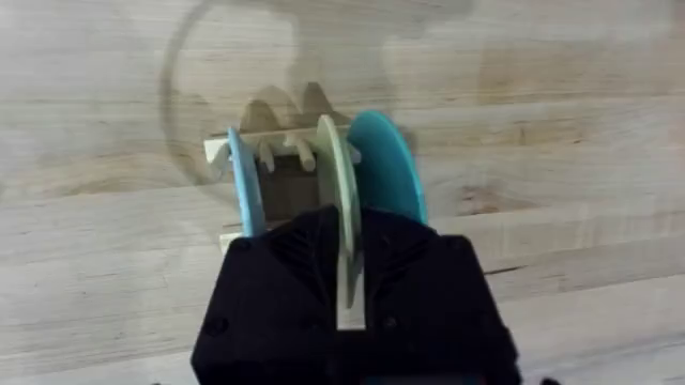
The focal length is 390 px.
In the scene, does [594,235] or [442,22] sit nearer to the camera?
[442,22]

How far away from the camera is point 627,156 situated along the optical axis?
342mm

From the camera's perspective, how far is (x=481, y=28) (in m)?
0.283

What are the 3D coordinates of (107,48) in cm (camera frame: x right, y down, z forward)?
(-14.8, -8.6, 24.1)

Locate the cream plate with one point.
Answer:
[337, 193]

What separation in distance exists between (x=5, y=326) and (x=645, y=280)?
55.2 cm

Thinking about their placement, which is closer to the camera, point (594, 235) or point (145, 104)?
point (145, 104)

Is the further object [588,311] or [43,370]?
[588,311]

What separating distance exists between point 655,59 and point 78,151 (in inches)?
17.29

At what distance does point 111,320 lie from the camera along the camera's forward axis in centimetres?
29.2

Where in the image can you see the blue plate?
(245, 187)

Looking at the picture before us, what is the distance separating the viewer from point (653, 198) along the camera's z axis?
361 mm

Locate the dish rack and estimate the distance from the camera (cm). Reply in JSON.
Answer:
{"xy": [268, 160], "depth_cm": 26.1}

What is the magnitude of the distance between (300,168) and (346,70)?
3.04 inches

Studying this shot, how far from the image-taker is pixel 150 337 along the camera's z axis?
302mm

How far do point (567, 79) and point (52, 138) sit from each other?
0.371 meters

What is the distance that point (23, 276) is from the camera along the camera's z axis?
0.270 meters

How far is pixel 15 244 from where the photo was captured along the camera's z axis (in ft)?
0.864

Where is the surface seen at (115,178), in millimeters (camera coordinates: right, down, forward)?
(-156, -6, 264)

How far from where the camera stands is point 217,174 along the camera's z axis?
0.276 metres
